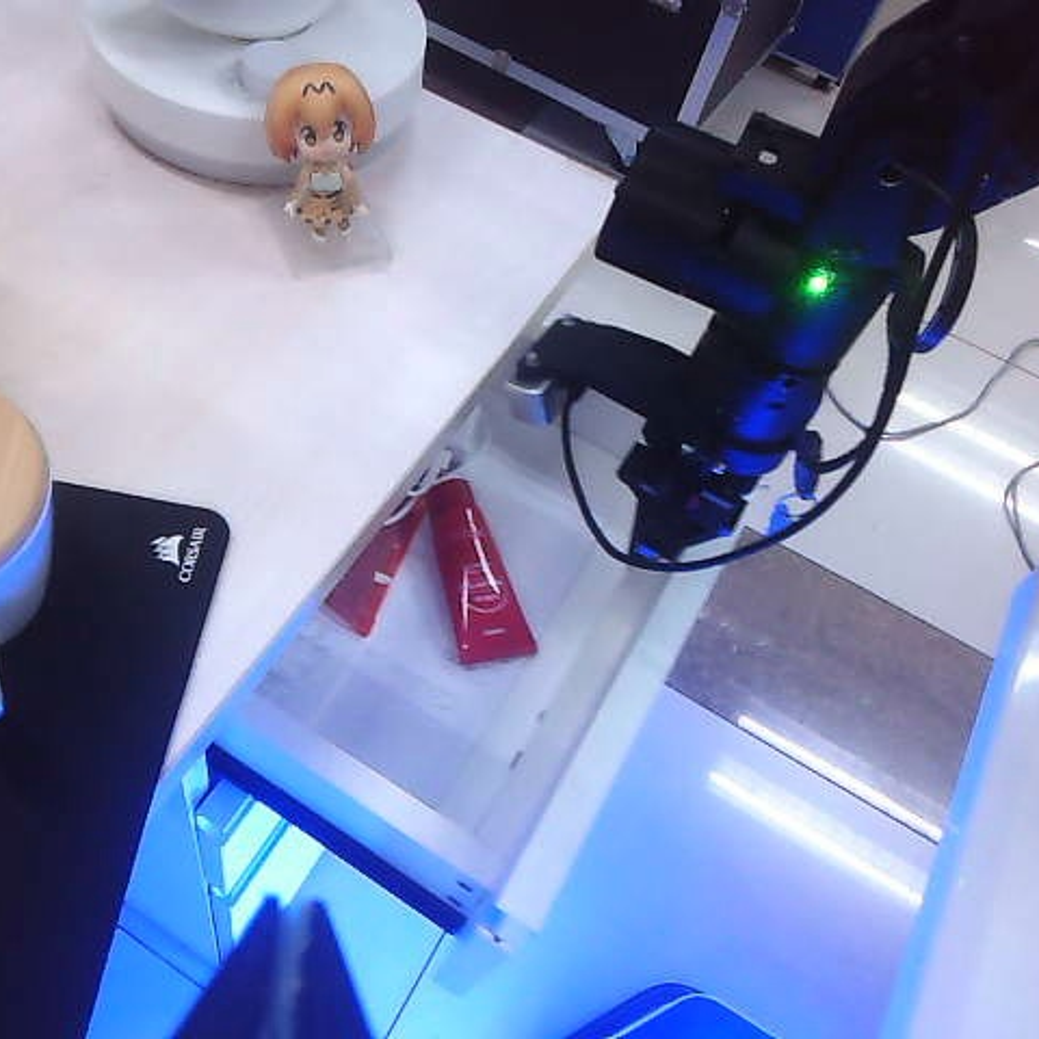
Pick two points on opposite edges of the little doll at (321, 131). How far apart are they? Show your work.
True size: about 8.7 cm
Edge pixels: (307, 66), (344, 233)
Size in the image = sqrt((344 - 307)^2 + (233 - 66)^2) = 171 px
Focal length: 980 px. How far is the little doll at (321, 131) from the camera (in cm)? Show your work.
Distance from the camera = focal length * true size / size in the image = 980 * 8.7 / 171 = 49.9 cm
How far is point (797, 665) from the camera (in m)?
1.290
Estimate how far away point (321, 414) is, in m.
0.499
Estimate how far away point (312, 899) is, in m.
1.063
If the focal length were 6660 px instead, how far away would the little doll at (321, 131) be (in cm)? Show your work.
Distance from the camera = focal length * true size / size in the image = 6660 * 8.7 / 171 = 338.8 cm
